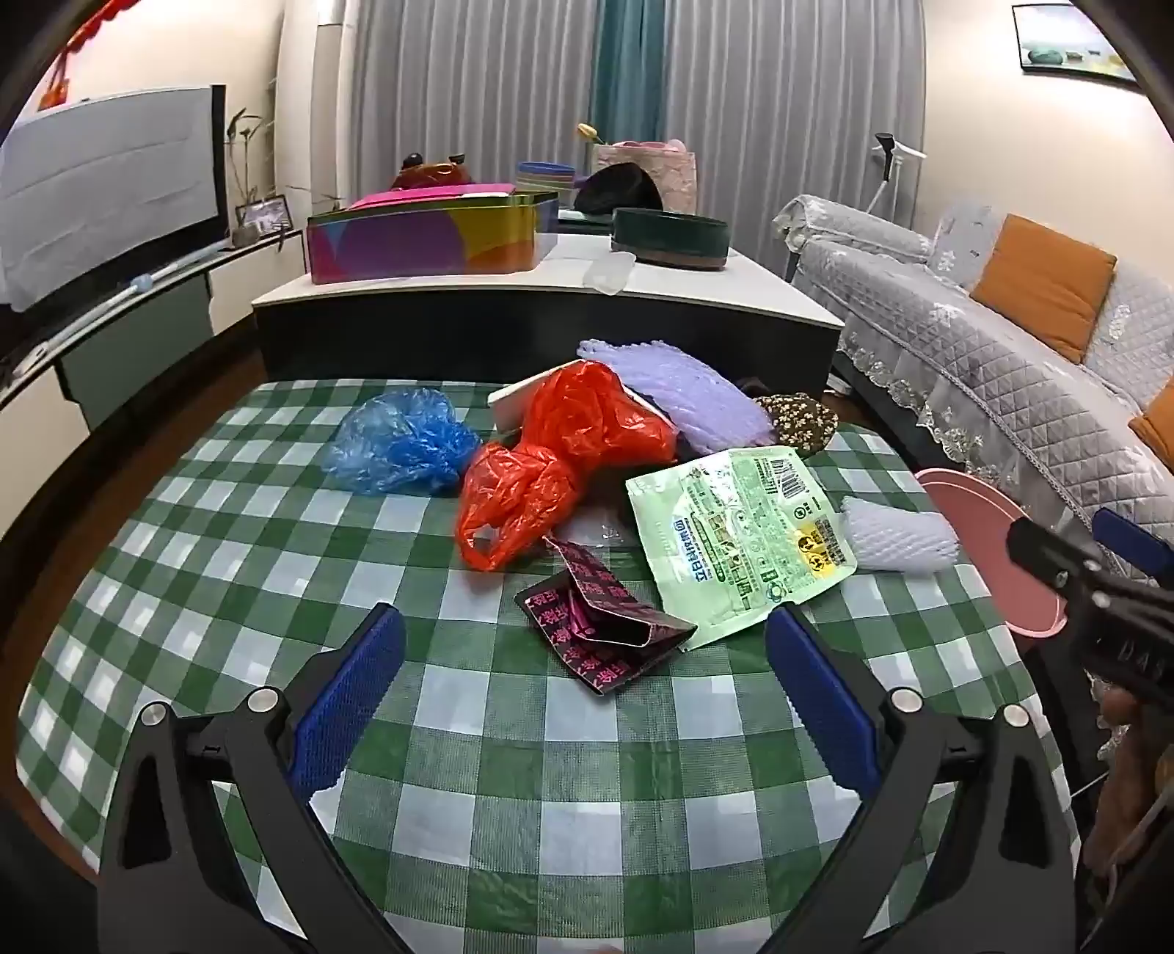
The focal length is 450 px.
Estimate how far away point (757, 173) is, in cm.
169.0
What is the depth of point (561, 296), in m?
0.351
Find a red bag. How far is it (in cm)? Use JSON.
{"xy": [580, 425], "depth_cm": 25.0}
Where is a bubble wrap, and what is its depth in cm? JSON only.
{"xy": [886, 538], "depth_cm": 24.0}
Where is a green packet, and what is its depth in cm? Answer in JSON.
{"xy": [739, 531], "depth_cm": 23.0}
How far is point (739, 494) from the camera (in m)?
0.242
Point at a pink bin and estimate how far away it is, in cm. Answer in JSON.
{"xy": [963, 511], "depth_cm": 41.8}
